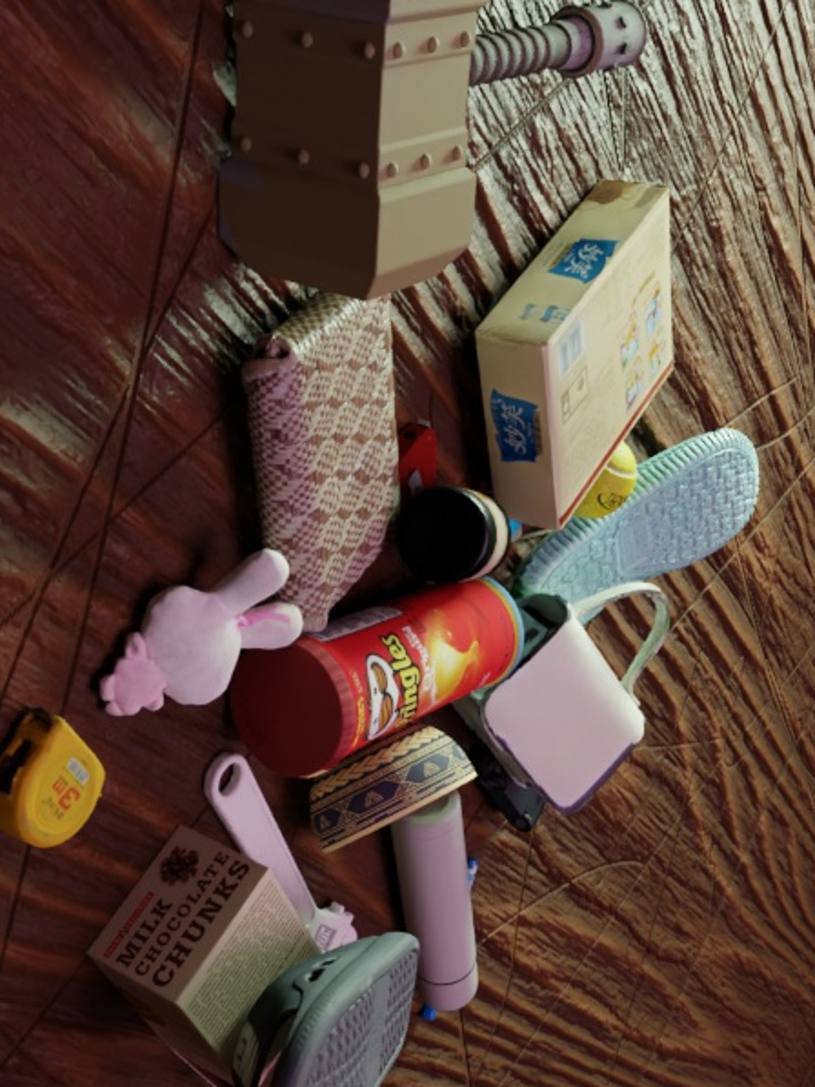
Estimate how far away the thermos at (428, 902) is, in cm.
127.0
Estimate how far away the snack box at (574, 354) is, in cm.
115.0
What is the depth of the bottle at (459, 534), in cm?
108.8
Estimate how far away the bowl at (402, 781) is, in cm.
109.9
